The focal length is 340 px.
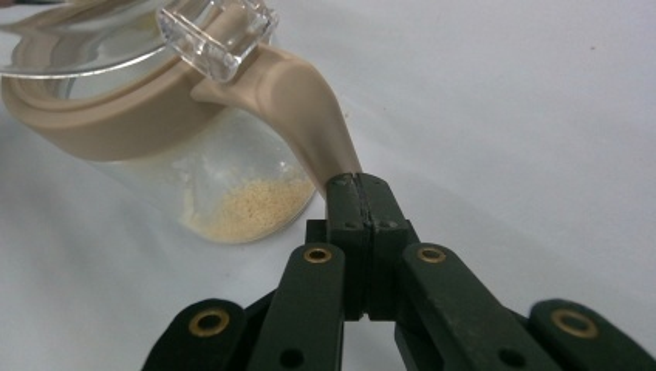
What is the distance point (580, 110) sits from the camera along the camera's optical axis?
150 millimetres

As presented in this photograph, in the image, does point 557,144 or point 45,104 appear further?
point 557,144

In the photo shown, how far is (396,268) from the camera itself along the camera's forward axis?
0.241 ft

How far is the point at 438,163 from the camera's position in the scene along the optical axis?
0.15 m

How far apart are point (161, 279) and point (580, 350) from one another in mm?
163

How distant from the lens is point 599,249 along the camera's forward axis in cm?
12.2

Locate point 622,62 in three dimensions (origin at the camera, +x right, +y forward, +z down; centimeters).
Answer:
(13.8, 15.6, -5.7)

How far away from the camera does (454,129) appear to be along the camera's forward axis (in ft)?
0.53

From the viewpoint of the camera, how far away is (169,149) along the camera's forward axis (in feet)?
0.30

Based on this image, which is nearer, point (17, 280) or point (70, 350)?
point (70, 350)

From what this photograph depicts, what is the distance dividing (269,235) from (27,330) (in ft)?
0.43

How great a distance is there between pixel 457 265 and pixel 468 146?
0.10m

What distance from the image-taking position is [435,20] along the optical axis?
200mm

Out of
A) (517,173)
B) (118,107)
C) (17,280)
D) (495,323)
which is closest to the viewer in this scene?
(495,323)

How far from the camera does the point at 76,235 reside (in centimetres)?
18.7

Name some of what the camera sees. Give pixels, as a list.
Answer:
- handle (310, 108)

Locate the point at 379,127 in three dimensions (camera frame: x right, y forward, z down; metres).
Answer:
(0.027, 0.172, -0.029)

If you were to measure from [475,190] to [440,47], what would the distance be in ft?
0.30
